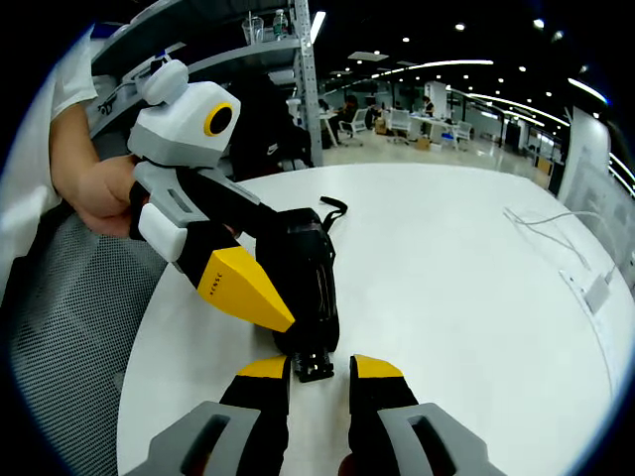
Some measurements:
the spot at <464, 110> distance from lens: 340.8 centimeters
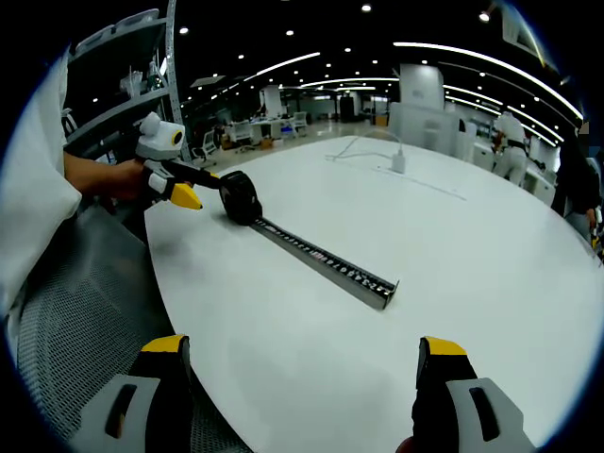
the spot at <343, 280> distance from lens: 21.1 centimeters
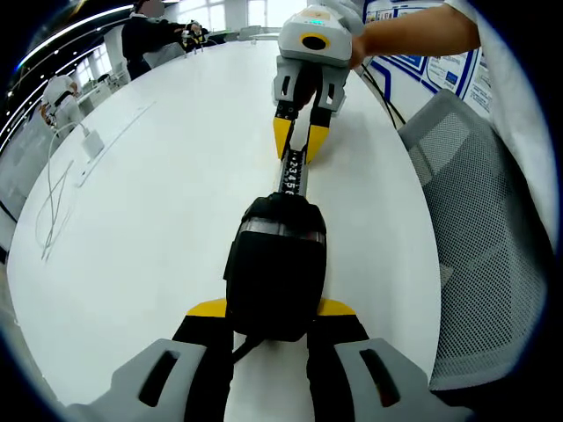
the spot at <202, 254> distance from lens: 16.0 centimeters
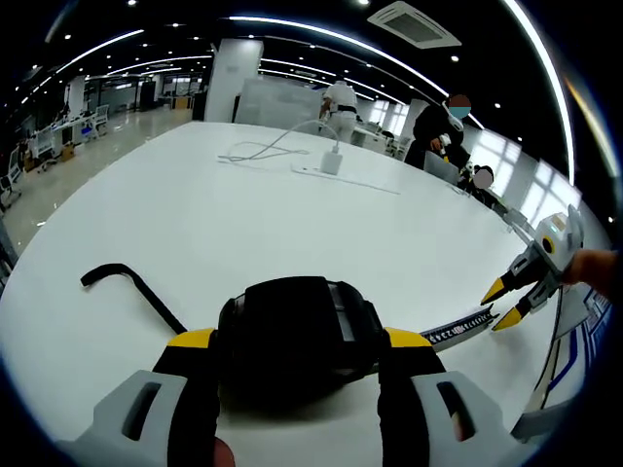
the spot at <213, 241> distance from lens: 21.0 centimeters
